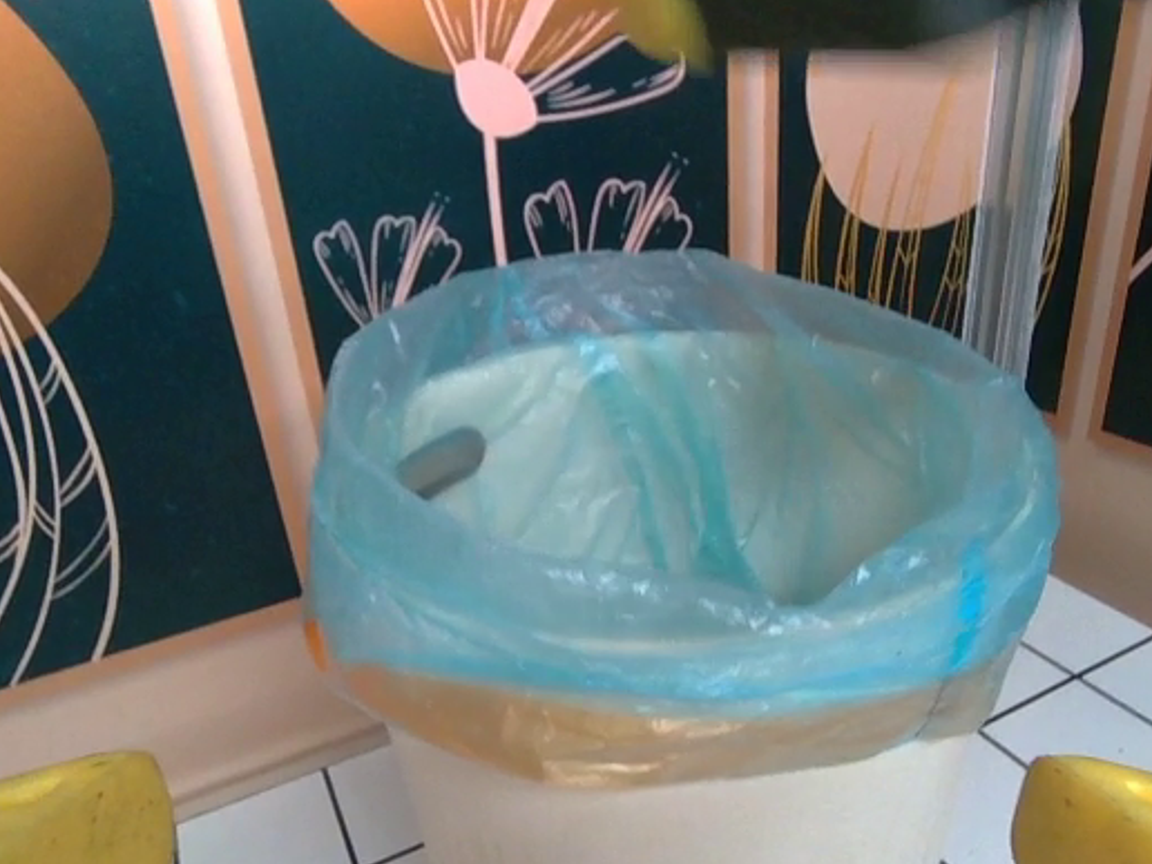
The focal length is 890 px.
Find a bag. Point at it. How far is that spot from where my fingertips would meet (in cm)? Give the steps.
Where the fingertips would meet: at (591, 797), depth: about 9.4 cm
Bag: at (668, 516), depth: about 48.3 cm
Forward = object depth - fingertip depth = 48.3 - 9.4 = 38.9 cm
Right of the fingertips: about 4.8 cm
Down from the fingertips: about -1.2 cm
Total distance = sqrt(forward^2 + right^2 + down^2) = sqrt(38.9^2 + 4.8^2 + (-1.2)^2) = 39.2 cm
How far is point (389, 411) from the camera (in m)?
0.361
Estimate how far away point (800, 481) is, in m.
0.437
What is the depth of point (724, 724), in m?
0.229
